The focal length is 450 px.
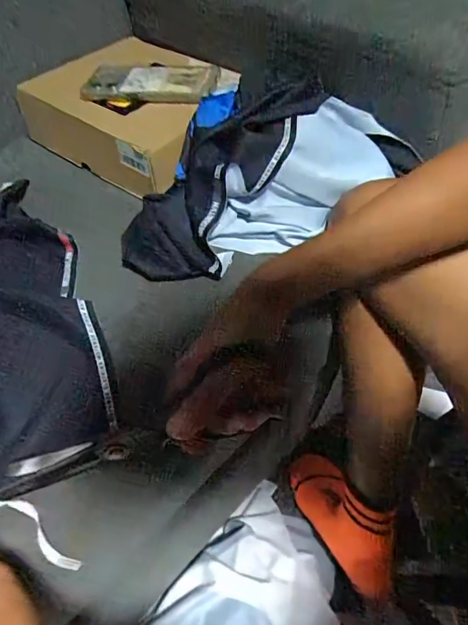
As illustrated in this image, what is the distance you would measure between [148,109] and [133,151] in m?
0.08

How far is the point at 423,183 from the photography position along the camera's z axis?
312 millimetres

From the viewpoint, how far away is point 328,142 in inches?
18.21

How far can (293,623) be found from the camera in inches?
21.40

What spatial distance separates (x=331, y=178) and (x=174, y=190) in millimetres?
166

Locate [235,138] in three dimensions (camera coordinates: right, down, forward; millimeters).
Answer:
(2, -183, 470)

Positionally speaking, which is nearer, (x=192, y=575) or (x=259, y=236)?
(x=259, y=236)

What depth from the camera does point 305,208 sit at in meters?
0.47

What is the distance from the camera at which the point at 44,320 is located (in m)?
0.41

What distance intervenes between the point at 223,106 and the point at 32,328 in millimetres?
327

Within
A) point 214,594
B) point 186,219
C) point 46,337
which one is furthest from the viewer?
point 214,594

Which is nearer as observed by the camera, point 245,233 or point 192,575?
point 245,233

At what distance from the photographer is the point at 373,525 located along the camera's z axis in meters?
0.52

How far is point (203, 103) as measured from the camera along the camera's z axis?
0.53 meters

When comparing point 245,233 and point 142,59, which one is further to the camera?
point 142,59

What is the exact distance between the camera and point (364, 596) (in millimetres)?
537

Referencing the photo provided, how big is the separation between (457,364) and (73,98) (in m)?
0.53

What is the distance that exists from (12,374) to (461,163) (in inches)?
15.23

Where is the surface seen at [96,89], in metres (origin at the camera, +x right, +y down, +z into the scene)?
(-0.172, -0.279, 0.559)

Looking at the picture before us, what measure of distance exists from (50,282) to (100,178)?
0.615 feet

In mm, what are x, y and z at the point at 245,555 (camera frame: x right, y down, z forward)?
(16, 325, 601)

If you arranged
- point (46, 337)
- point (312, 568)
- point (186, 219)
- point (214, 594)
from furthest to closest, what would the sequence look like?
1. point (312, 568)
2. point (214, 594)
3. point (186, 219)
4. point (46, 337)

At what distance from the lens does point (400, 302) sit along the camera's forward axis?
41.8 cm
